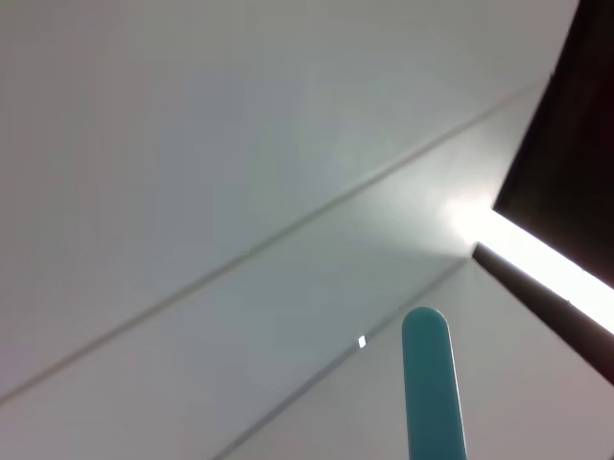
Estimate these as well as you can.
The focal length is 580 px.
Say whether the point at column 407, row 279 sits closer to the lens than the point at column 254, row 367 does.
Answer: No
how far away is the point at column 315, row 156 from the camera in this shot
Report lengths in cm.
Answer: 55.3 cm
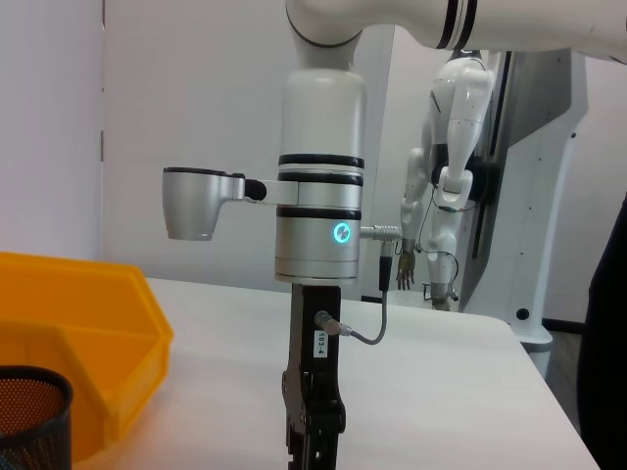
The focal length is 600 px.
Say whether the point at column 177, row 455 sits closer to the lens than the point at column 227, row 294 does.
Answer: Yes
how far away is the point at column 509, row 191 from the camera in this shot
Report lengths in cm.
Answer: 208.0 cm
